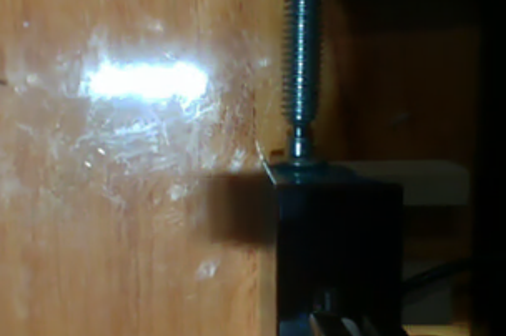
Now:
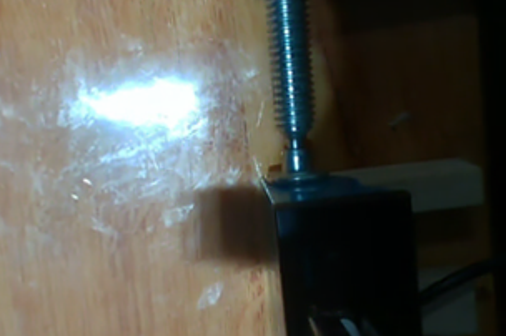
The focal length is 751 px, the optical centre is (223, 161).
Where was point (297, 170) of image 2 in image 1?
[298, 156]
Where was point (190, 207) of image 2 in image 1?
[196, 183]
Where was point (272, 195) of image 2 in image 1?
[274, 177]
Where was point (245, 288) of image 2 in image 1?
[241, 264]
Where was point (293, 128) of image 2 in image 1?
[298, 117]
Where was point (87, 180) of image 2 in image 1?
[101, 150]
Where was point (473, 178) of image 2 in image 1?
[462, 180]
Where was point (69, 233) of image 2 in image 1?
[79, 198]
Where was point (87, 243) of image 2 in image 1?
[96, 209]
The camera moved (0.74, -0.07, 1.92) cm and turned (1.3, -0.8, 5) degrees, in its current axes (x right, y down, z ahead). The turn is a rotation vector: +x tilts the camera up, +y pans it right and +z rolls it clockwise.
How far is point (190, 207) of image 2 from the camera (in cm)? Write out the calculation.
In image 1: (196, 183)
Lens distortion: small
Corrected for the turn = (196, 183) rotated by (-1.3, 0.8, -5) degrees = (209, 202)
Disparity in x = 209 − 190 = 19 px
Pixels from centre = 209 − 223 = -14 px
Depth = (focal length × move right − pixels from centre × move ahead) ÷ disparity = (751 × 0.74 − (-14) × 1.92) ÷ 19 = (555.74 − (-26.88)) ÷ 19 = 582.62 ÷ 19 = 30.7 cm
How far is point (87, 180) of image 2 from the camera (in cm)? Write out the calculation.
In image 1: (101, 150)
Lens distortion: small
Corrected for the turn = (101, 150) rotated by (-1.3, 0.8, -5) degrees = (112, 177)
Disparity in x = 112 − 87 = 25 px
Pixels from centre = 112 − 223 = -111 px
Depth = (focal length × move right − pixels from centre × move ahead) ÷ disparity = (751 × 0.74 − (-111) × 1.92) ÷ 25 = (555.74 − (-213.12)) ÷ 25 = 768.86 ÷ 25 = 30.8 cm
